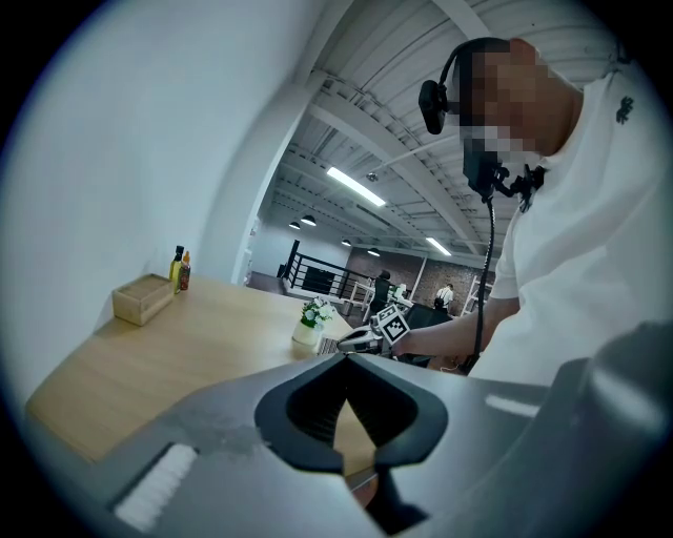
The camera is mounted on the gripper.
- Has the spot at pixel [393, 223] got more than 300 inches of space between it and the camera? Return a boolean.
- False
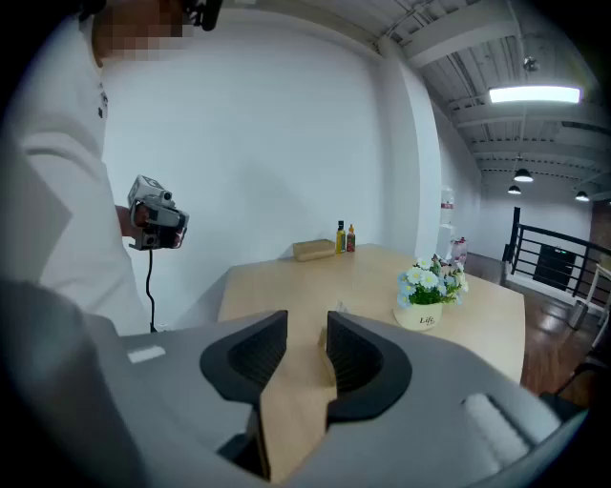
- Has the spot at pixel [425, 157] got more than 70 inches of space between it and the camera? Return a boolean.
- False
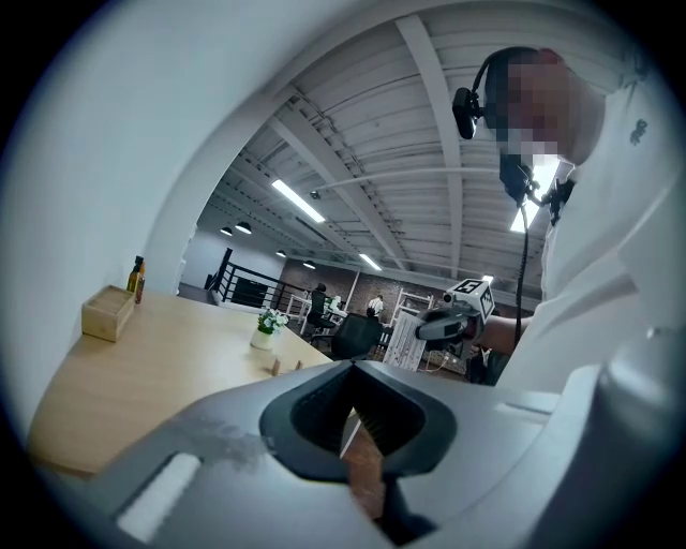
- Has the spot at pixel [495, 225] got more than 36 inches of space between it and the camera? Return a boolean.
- True
